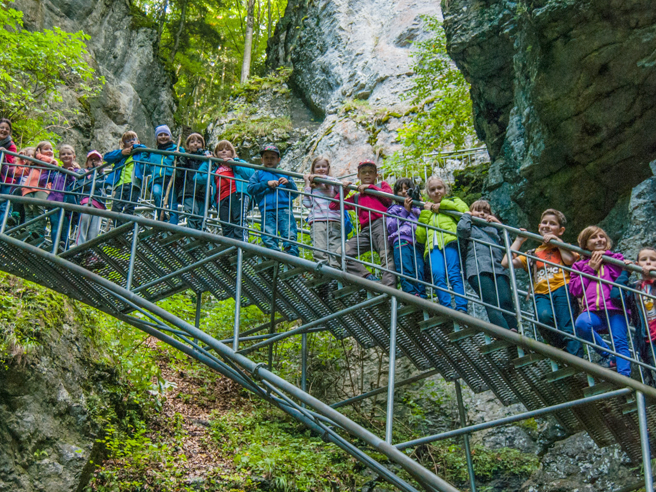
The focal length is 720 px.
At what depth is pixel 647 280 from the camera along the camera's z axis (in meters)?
5.89

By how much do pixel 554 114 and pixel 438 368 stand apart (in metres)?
5.41

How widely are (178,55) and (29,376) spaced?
64.5 feet

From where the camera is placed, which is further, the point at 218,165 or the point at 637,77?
the point at 637,77

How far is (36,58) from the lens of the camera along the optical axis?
574 inches

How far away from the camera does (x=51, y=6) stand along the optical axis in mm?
20036

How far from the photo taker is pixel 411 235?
650cm

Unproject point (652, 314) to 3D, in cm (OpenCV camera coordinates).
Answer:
(272, 57, 599)

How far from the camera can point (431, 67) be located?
1533cm

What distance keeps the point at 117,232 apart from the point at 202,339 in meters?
1.45

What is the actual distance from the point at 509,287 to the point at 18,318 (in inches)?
246

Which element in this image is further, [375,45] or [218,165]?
[375,45]

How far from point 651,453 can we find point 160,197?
505cm

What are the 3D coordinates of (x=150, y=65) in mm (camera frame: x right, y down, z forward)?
(-5687, -5797, 23079)

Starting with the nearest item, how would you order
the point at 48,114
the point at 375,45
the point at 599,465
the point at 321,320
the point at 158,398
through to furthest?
the point at 321,320
the point at 599,465
the point at 158,398
the point at 48,114
the point at 375,45

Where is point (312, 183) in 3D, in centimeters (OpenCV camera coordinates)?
(-15, -60, 690)

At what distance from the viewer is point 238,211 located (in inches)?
285

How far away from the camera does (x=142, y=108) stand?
22.0m

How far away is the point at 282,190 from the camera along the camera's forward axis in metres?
6.94

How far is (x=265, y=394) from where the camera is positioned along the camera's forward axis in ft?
22.3

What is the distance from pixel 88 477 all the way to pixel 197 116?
19187mm

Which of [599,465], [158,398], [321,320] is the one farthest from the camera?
[158,398]

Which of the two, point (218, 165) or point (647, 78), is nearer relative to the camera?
point (218, 165)
